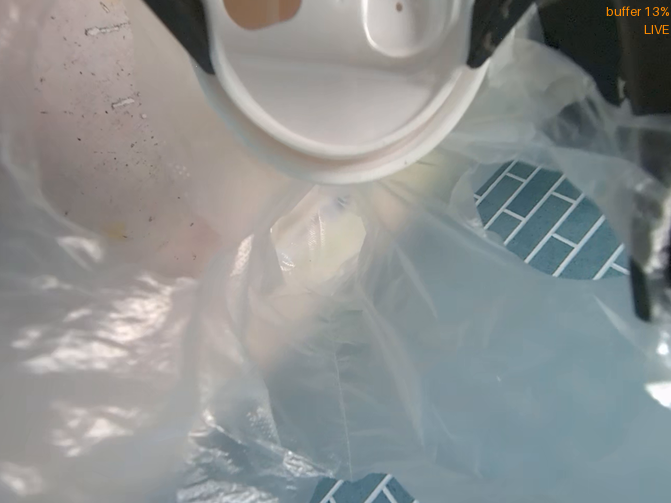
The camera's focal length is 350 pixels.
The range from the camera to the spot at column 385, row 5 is 3.2 inches.
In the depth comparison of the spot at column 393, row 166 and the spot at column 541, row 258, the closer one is the spot at column 393, row 166.
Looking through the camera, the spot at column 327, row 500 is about 17.9 inches away.
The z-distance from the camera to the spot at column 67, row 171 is 11.0 inches.
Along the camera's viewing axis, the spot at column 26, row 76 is 9.5 inches out.
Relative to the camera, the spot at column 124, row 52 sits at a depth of 10.4 inches.
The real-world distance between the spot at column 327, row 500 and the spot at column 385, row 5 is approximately 20.4 inches.
